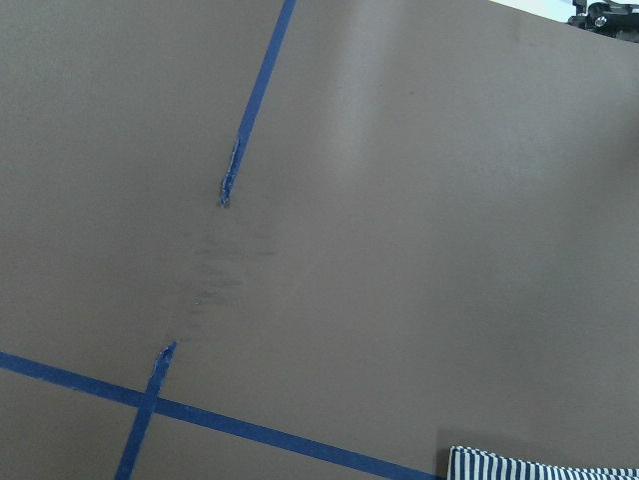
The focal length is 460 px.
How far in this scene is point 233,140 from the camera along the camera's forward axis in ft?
1.182

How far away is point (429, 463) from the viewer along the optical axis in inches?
12.34

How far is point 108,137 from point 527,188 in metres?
0.330

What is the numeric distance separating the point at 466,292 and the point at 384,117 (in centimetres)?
15.3

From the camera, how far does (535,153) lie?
0.382 metres

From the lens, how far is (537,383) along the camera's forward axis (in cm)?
33.2

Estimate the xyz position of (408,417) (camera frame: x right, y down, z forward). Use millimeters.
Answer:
(61, 120, 320)

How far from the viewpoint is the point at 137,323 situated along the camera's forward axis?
31.9cm

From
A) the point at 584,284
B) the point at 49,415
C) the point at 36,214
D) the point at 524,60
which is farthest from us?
the point at 524,60

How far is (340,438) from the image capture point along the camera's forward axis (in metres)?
0.313

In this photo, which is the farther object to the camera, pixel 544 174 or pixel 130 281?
pixel 544 174

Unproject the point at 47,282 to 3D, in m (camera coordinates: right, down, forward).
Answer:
(-0.188, 0.027, 0.321)

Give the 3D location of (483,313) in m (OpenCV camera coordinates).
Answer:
(0.121, 0.052, 0.343)

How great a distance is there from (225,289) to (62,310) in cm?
11.0

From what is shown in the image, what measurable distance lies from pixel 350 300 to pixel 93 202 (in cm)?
20.1

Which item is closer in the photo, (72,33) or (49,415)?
(49,415)

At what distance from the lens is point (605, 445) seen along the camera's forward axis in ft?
1.060

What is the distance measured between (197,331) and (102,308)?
2.63 inches

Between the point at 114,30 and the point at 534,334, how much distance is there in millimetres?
405

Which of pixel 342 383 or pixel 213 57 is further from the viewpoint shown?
pixel 213 57

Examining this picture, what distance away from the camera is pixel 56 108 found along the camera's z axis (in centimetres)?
35.4

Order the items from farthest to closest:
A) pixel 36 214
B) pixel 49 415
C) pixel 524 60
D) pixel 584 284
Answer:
pixel 524 60 → pixel 584 284 → pixel 36 214 → pixel 49 415

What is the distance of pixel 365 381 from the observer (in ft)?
1.062
